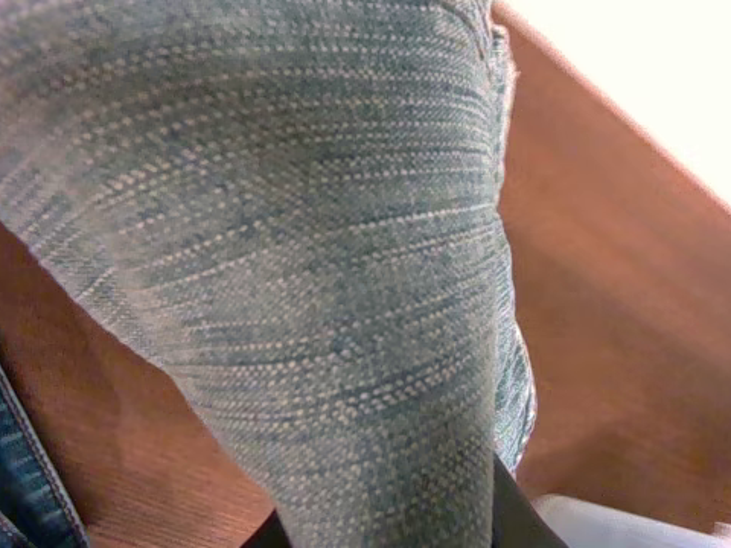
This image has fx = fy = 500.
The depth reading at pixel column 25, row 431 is twenty-one centimetres.
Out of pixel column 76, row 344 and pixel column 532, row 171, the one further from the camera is pixel column 532, row 171.
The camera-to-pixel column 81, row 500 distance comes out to twenty-three centimetres.
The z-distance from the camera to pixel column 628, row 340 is thirty-five centimetres.
